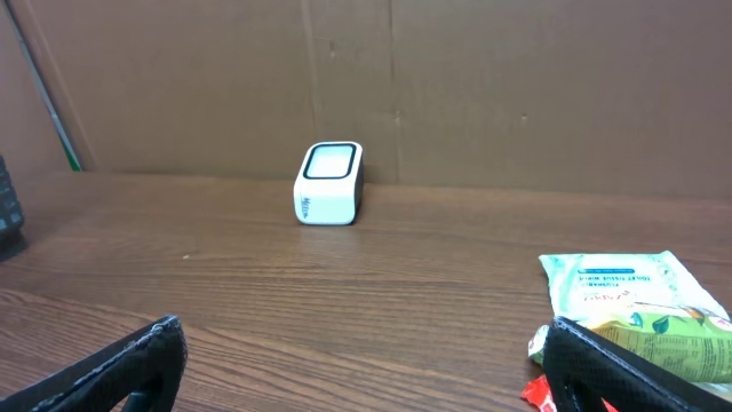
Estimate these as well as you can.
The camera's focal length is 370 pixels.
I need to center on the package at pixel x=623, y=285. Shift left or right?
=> The package at pixel x=623, y=285? right.
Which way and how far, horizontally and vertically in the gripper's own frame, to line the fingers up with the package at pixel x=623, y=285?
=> It's 23.8 centimetres to the right and 13.6 centimetres down in the gripper's frame.
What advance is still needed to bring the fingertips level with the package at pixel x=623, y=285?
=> 20.6 centimetres or so.
